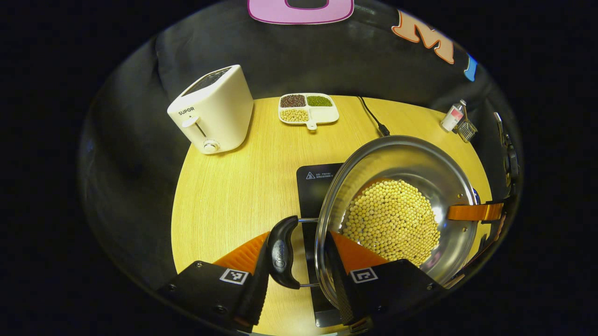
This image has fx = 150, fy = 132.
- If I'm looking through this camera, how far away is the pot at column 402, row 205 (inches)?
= 7.2
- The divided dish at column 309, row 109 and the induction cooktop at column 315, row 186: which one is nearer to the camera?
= induction cooktop
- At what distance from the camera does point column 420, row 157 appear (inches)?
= 6.6
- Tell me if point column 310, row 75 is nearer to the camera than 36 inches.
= Yes
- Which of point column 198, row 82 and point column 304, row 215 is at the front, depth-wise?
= point column 304, row 215
